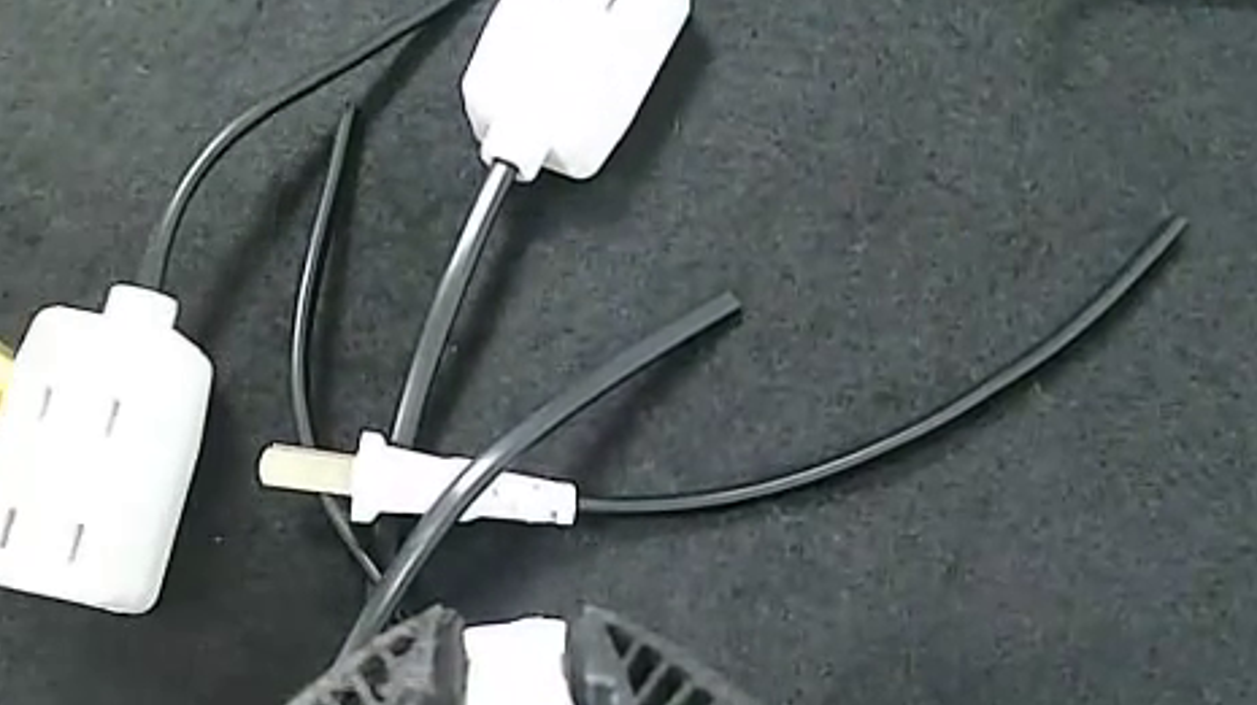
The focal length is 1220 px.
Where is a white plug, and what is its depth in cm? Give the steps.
Position in the image: (87, 463)
Endpoints: (48, 595), (136, 288)
Size in pixels = sqrt((136 - 48)**2 + (595 - 288)**2) = 319 px
True size ~ 5.6 cm
Depth = focal length * true size / size in pixels = 1220 * 5.6 / 319 = 21.4 cm
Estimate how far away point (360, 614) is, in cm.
21.5
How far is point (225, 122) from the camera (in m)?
0.254
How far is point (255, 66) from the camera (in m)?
0.258
